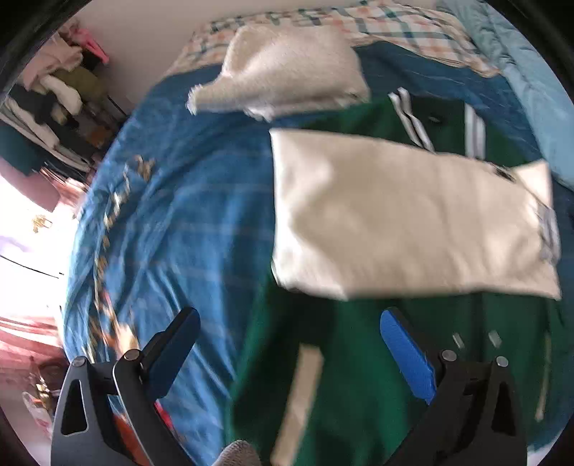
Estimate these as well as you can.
Input: Looking from the camera, how much further away is the spot at pixel (x=176, y=284) than the spot at pixel (x=346, y=266), in mm? Digits only.
Output: 54
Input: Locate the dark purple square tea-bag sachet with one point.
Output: No dark purple square tea-bag sachet visible.
Input: Give the 3D distance separating the spot at pixel (x=296, y=293) and the spot at pixel (x=387, y=188). Use mm. Digits only.
Output: 175
Input: Check whether the camera can see a fluffy off-white folded garment.
Output: Yes.
